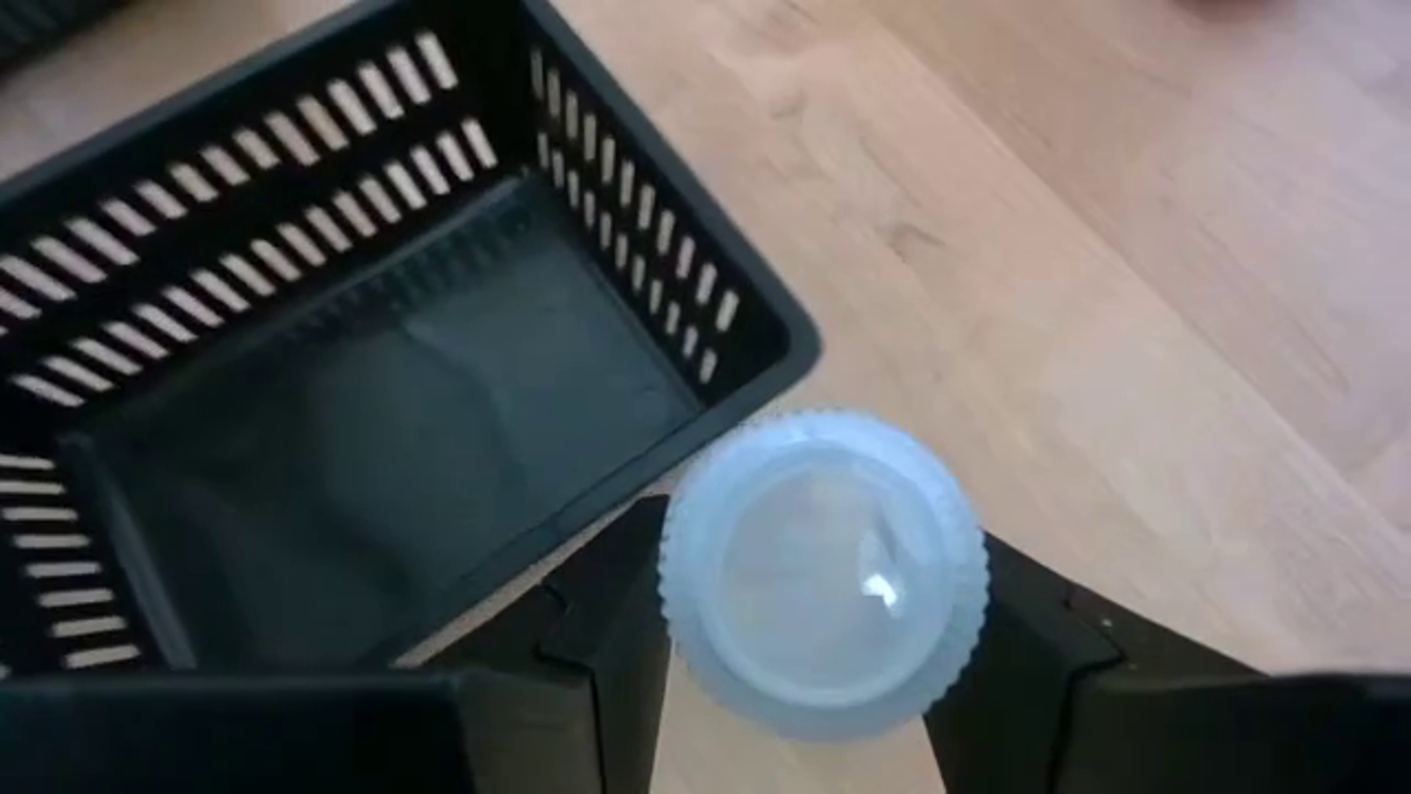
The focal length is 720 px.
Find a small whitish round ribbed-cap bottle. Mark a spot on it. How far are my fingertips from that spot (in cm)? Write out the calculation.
Where the fingertips would meet: pixel (782, 530), depth ≈ 10.9 cm
Small whitish round ribbed-cap bottle: pixel (823, 576), depth ≈ 6.4 cm
Ahead = object depth - fingertip depth = 6.4 - 10.9 = -4.5 cm
Right of the fingertips ≈ -0.1 cm
Down from the fingertips ≈ -0.3 cm
Distance = √(ahead² + right² + down²) = √((-4.5)² + (-0.1)² + (-0.3)²) = 4.5 cm
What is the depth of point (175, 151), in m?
0.13
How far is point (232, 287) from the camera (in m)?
0.16
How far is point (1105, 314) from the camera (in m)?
0.18
